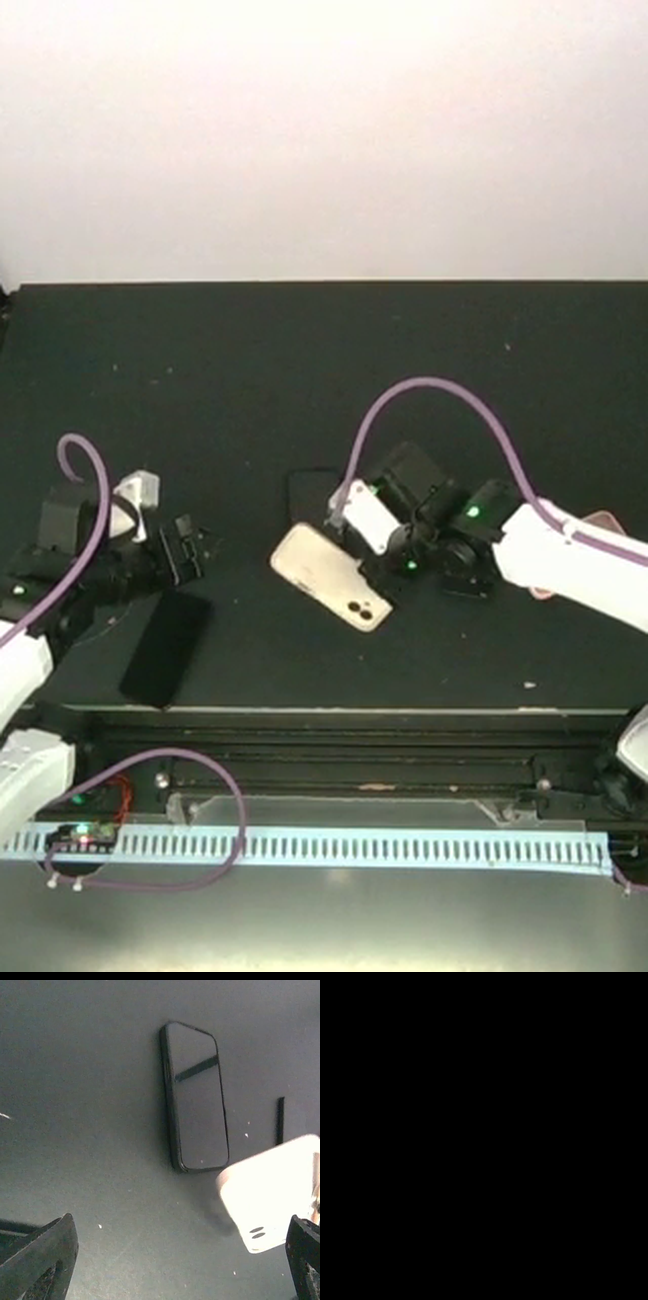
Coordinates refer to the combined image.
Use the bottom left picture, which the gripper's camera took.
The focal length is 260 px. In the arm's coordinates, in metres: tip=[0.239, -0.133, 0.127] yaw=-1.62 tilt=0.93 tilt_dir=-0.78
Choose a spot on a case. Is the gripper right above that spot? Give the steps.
Case: pixel (279, 1193)
Going straight down, the gripper lands at: (70, 1213)
Offset right in the image ≈ 0.145 m
Offset up in the image ≈ 0.014 m
Image right, in the arm's axes = (cos(yaw), sin(yaw)) = (cos(-1.62), sin(-1.62)) = (-0.049, -0.999)
Image up, in the arm's axes = (-sin(yaw), cos(yaw)) = (0.999, -0.049)
Move = offset right × image right + offset up × image up = 0.145 × (-0.049, -0.999) + 0.014 × (0.999, -0.049) = (0.007, -0.146) m
Goal = tip + move = (0.239, -0.133) + (0.007, -0.146) = (0.246, -0.279) m
Length of the move = √(0.007² + (-0.146)²) = 0.146 m
Lined up (within 0.02 m)? 0.146 ≥ 0.02, so no
